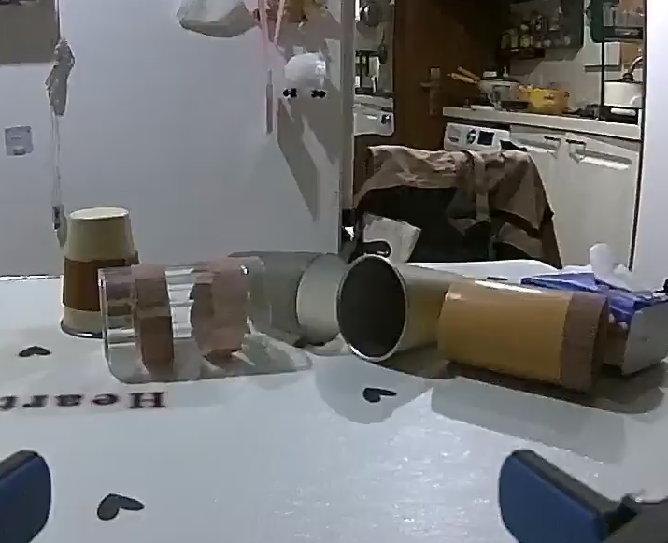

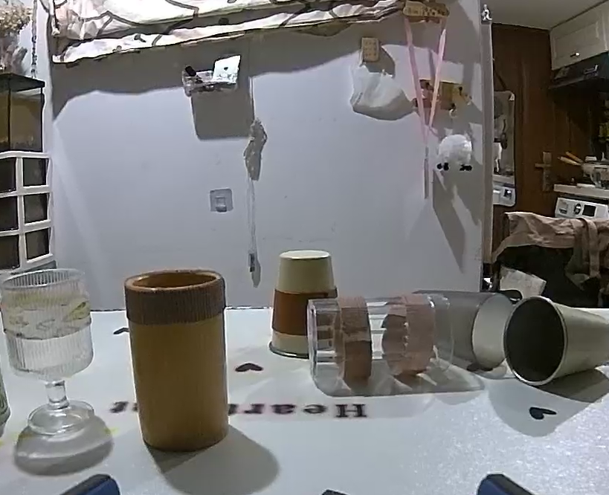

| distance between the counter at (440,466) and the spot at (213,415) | 0.16 meters |
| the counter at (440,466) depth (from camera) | 0.34 meters |
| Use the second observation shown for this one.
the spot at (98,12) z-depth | 1.26 meters |
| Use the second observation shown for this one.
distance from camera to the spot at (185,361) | 0.36 meters |
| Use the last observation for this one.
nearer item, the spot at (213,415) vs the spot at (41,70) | the spot at (213,415) |
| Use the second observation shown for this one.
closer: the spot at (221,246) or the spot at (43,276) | the spot at (43,276) |
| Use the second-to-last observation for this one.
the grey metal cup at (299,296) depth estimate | 0.55 meters |
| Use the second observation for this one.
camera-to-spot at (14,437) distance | 0.38 meters |
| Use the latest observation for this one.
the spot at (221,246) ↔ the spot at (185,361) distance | 1.02 meters |
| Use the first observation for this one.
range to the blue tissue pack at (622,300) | 0.51 meters |
